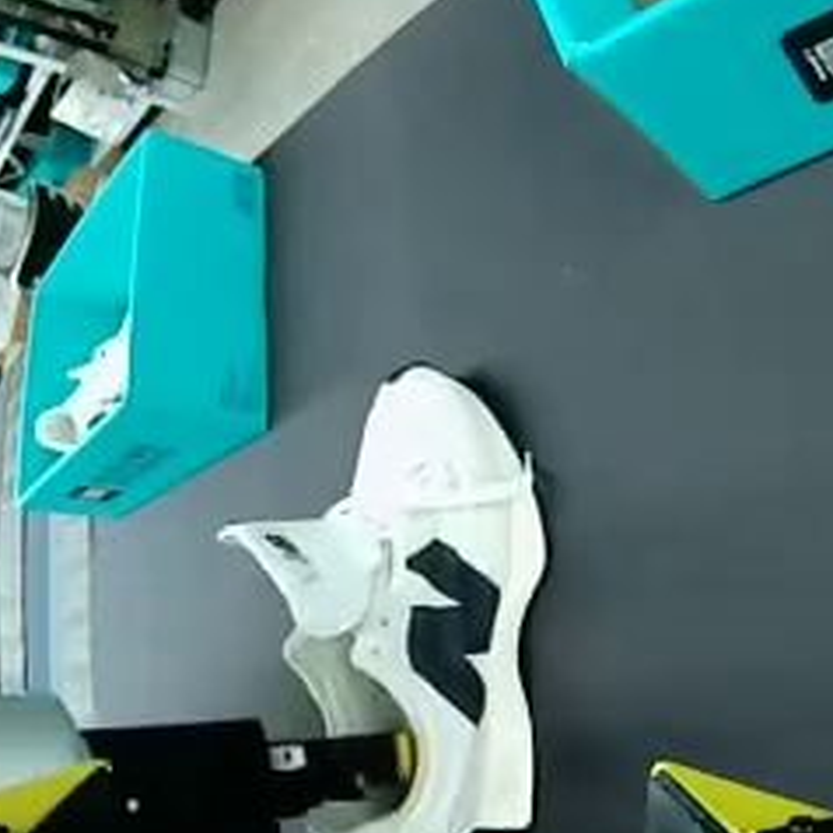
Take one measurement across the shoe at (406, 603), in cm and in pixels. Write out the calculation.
True span ~ 23.0 cm
Edges: (361, 453), (475, 832)
Span in the image = sqrt((475 - 361)**2 + (832 - 453)**2) = 396 px
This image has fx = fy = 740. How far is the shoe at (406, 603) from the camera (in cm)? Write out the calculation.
Distance = focal length * true span / span in the image = 740 * 23.0 / 396 = 43.0 cm
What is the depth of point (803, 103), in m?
0.26
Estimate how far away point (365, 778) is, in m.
0.35
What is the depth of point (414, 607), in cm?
38.6
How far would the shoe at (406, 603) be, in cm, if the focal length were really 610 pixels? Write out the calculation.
Distance = focal length * true span / span in the image = 610 * 23.0 / 396 = 35.4 cm
